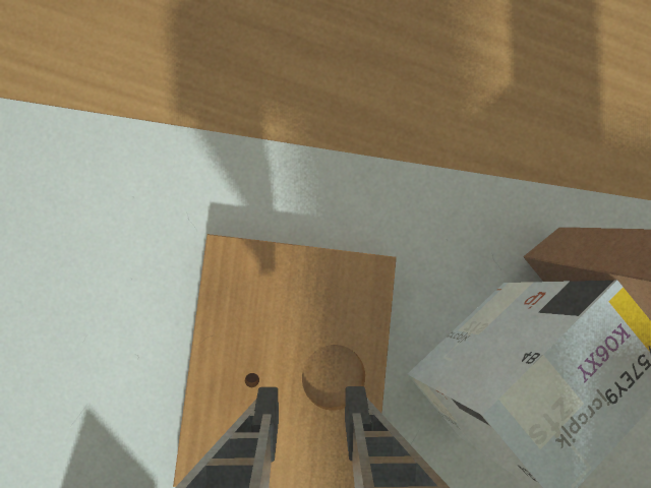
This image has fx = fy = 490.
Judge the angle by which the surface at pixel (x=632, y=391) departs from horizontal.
Approx. 0 deg.
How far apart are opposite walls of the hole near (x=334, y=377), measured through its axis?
Approx. 2.9 centimetres.
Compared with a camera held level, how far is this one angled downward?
Approx. 80 deg.
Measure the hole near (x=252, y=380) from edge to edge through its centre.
Approx. 0.6 centimetres.
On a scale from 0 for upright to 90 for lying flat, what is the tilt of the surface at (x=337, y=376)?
Approx. 90 deg.
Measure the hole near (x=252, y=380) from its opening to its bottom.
Approx. 1.2 centimetres.
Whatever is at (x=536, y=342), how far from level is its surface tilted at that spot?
Approx. 90 deg.
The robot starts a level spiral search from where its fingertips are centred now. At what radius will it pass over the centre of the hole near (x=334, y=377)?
Approx. 1.6 centimetres.
